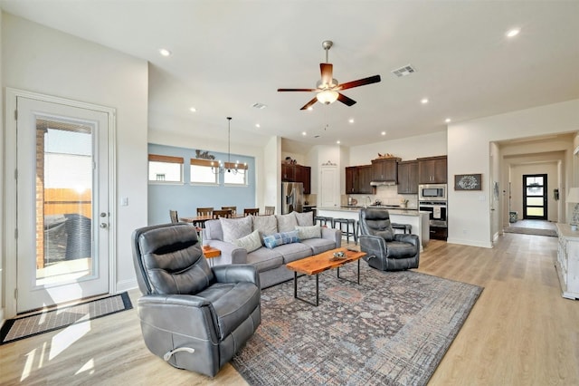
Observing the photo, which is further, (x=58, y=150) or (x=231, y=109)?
(x=231, y=109)

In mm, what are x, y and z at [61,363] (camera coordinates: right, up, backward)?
(-1793, -1344, -1902)

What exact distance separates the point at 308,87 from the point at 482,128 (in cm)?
465

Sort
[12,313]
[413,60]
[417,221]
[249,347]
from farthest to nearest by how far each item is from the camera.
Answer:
1. [417,221]
2. [413,60]
3. [12,313]
4. [249,347]

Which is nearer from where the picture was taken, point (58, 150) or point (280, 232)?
point (58, 150)

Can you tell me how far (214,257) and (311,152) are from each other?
7.20 metres

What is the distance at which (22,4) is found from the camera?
2496mm

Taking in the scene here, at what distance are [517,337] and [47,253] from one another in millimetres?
5034

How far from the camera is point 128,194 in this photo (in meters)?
3.36

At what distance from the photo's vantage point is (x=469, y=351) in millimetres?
2039

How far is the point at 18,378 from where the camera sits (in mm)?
1750

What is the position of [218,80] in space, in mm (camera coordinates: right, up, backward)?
(-1200, 1903, -4078)

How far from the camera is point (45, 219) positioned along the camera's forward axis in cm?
285

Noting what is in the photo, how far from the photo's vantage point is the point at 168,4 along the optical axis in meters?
2.47

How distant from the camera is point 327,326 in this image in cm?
238

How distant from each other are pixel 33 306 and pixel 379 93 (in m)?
5.88

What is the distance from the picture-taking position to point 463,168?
20.2ft

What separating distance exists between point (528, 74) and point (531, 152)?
186 inches

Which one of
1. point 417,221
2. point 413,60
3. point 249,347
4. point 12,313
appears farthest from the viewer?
point 417,221

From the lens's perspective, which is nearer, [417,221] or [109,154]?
[109,154]

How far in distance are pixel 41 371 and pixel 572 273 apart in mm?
5551

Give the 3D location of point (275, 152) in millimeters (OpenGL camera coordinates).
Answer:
(-463, 1328, -7961)

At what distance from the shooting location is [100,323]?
2.48 meters
